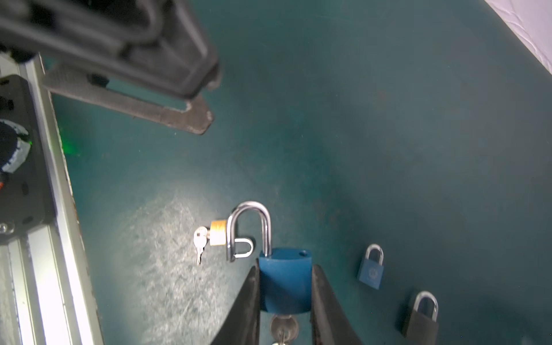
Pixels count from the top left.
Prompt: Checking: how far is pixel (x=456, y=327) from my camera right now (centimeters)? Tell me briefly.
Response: The depth of pixel (x=456, y=327) is 22.0 centimeters.

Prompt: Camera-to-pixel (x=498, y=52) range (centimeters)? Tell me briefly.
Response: Measured from the camera, pixel (x=498, y=52) is 33.3 centimeters away.

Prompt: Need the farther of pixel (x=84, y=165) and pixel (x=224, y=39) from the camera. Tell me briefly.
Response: Looking at pixel (x=84, y=165) and pixel (x=224, y=39), the one further back is pixel (x=224, y=39).

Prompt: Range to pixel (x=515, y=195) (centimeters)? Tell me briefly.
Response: The camera is separated from pixel (x=515, y=195) by 26.7 centimeters.

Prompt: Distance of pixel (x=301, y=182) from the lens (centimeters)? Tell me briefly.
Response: The camera sees pixel (x=301, y=182) at a depth of 25.0 centimeters.

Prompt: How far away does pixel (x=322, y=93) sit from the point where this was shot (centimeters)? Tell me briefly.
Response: In camera coordinates, pixel (x=322, y=93) has a depth of 28.7 centimeters.

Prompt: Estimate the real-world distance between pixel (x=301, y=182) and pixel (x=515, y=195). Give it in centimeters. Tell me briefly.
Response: The distance from pixel (x=301, y=182) to pixel (x=515, y=195) is 29.8 centimeters.

